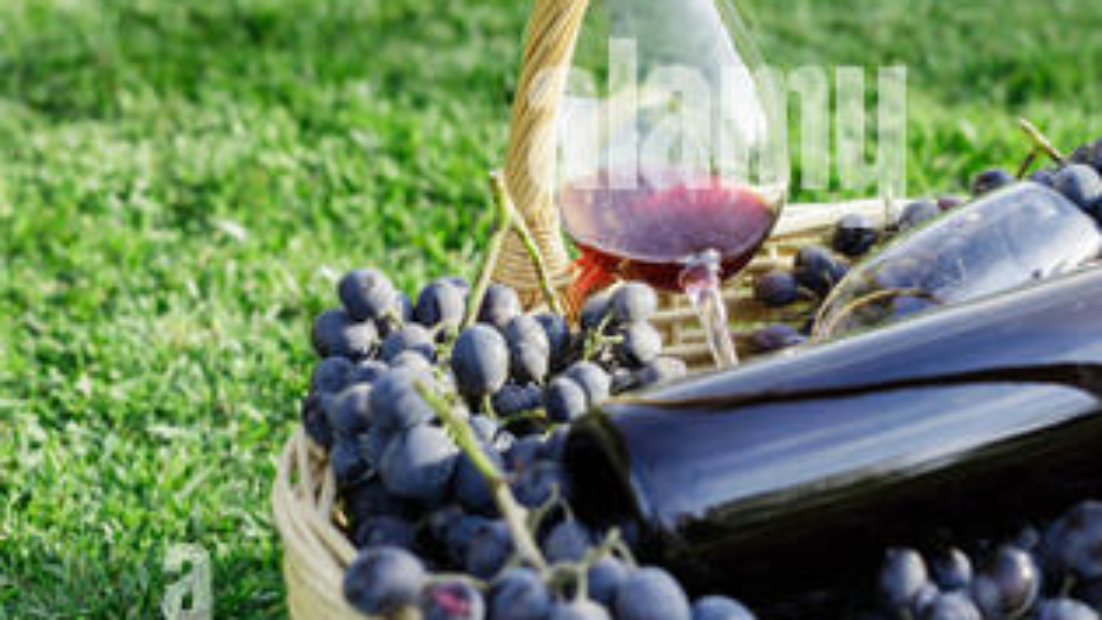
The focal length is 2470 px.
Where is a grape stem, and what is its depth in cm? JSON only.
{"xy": [484, 471], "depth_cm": 75.7}
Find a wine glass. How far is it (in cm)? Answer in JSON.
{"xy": [669, 138], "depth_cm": 94.1}
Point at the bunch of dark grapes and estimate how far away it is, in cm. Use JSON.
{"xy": [509, 453], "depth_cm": 80.3}
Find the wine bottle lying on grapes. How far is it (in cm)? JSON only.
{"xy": [956, 415], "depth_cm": 77.2}
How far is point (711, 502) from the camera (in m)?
0.751
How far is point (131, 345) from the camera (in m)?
1.244
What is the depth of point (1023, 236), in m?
0.902
